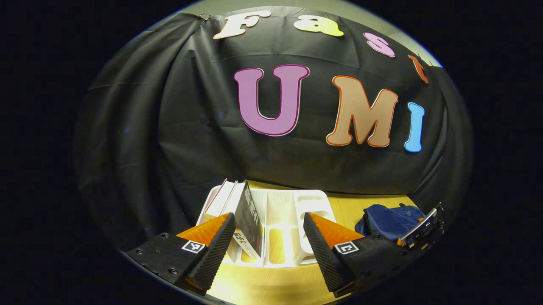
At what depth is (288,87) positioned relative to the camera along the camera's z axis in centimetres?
40.1

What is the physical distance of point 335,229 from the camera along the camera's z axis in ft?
0.313

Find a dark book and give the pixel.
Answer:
[250, 220]

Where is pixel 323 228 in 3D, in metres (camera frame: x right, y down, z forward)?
(0.047, 0.076, 0.103)

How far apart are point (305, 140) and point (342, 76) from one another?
0.300 m

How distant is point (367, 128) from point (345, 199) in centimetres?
38.7

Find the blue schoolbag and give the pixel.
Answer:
(387,220)

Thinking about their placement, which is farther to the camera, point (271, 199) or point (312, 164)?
point (312, 164)

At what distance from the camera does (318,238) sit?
0.088m

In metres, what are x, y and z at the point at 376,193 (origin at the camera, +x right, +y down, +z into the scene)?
(0.551, 0.230, 0.536)

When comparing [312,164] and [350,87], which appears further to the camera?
[312,164]

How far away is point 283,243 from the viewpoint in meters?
0.365

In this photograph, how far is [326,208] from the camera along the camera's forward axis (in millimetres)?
326

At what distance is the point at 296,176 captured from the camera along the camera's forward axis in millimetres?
595

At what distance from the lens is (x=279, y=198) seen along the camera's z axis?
37.7cm

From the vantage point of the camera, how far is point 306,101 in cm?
41.0

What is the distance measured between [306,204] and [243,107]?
1.435ft

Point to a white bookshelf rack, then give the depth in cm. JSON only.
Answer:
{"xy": [306, 202], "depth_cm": 35.5}

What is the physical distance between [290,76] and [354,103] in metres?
0.240
